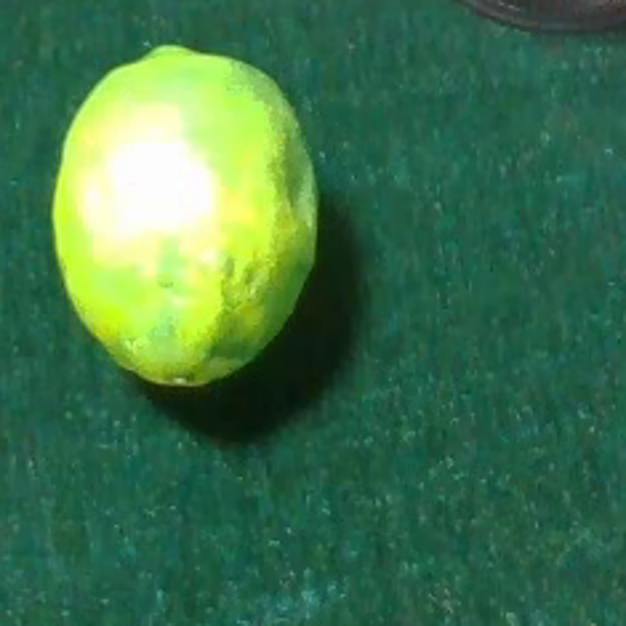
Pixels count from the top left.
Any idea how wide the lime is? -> 6.1 cm
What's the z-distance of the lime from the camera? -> 36.0 cm
